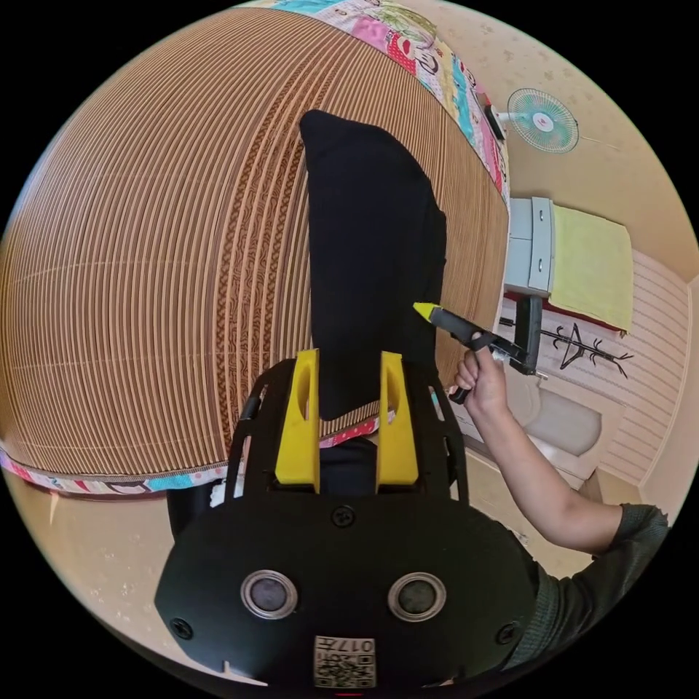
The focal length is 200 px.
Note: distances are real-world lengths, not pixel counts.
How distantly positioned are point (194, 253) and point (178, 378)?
0.446 feet

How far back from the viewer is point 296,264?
23.5 cm

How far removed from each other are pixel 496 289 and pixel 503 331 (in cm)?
161.1

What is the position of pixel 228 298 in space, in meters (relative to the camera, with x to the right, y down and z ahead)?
(-0.137, -0.063, 0.195)

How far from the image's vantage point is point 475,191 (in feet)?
1.585

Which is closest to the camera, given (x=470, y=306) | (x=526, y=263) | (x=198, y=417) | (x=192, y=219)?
(x=192, y=219)

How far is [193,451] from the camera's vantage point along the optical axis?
0.198 meters

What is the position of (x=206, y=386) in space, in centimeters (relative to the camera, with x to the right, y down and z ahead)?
(-17.2, 3.5, 20.0)

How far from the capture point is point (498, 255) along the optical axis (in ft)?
2.378

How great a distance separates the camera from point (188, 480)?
0.191m

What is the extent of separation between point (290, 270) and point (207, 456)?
0.269 metres

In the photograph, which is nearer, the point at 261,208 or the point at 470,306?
the point at 261,208

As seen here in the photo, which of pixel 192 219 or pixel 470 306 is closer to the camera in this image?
pixel 192 219

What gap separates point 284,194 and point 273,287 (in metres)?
0.118

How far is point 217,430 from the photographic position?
0.712 ft

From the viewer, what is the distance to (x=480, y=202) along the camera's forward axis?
0.520 m

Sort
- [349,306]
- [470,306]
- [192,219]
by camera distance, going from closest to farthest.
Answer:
[192,219], [349,306], [470,306]

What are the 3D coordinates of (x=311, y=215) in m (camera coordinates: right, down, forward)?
(-0.052, -0.173, 0.214)

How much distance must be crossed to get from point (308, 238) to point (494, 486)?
6.358ft

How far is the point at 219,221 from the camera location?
162 mm

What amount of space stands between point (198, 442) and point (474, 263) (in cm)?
83.0

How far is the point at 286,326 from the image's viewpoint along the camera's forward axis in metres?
0.250
